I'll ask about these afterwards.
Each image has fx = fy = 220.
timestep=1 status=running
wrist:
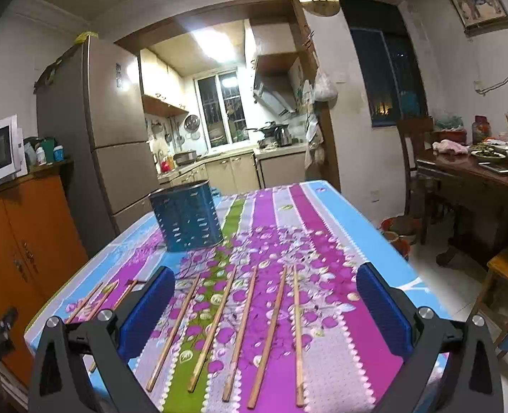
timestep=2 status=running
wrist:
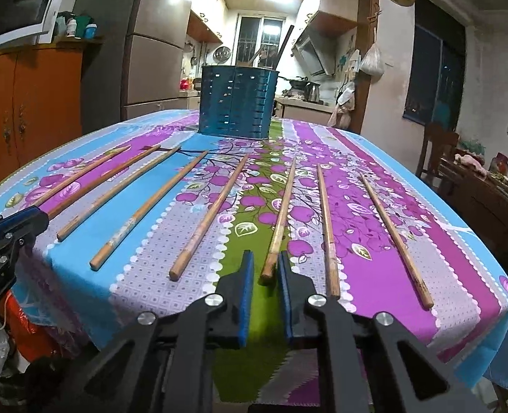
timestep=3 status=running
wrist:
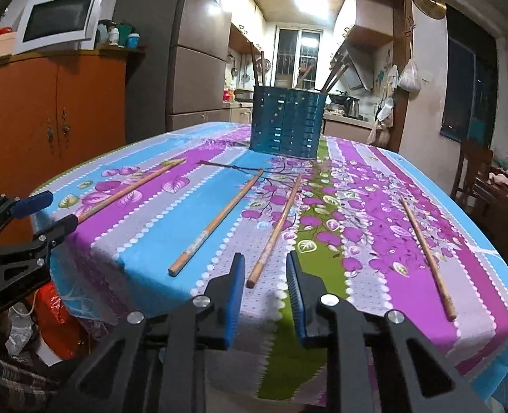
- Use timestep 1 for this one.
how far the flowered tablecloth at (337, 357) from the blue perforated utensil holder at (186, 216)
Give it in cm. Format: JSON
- {"value_cm": 38.6}
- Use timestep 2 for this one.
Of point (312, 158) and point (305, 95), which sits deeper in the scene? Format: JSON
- {"value": "point (305, 95)"}
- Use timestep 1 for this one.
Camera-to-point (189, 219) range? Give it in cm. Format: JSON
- {"value_cm": 45.8}
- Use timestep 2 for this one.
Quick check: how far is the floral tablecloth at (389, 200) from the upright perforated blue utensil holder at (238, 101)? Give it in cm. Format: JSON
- {"value_cm": 30.7}
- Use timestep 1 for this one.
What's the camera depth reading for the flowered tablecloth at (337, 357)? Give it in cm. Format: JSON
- {"value_cm": 17.3}
